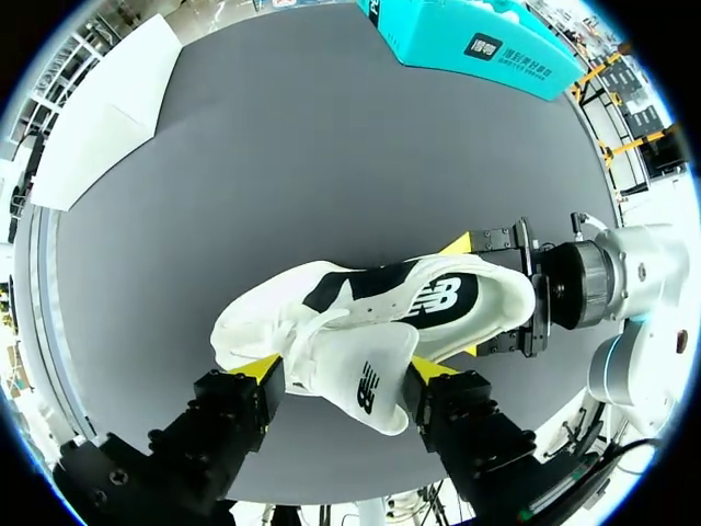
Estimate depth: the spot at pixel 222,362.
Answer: 19.1 centimetres
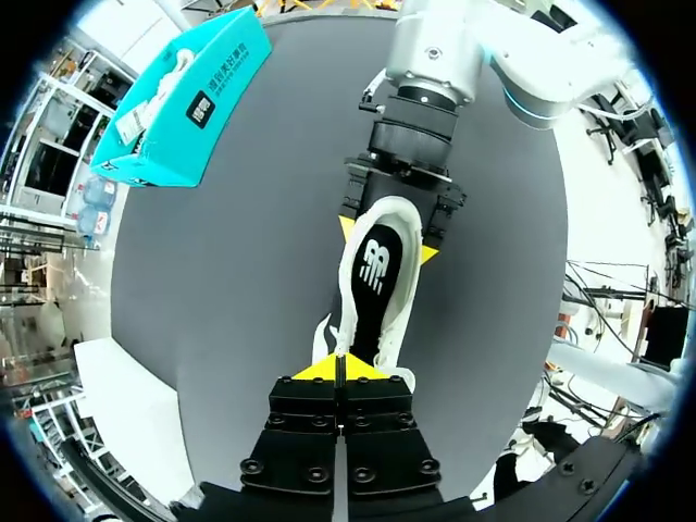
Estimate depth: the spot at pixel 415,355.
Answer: 29.4 centimetres
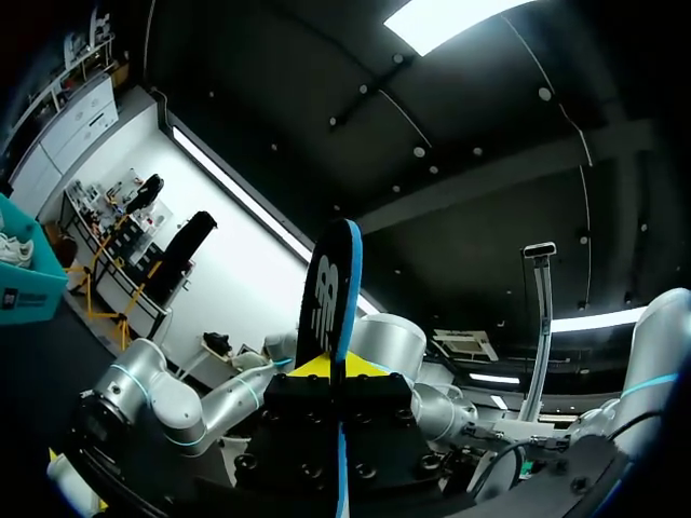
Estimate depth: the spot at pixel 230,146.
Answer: 263.8 centimetres
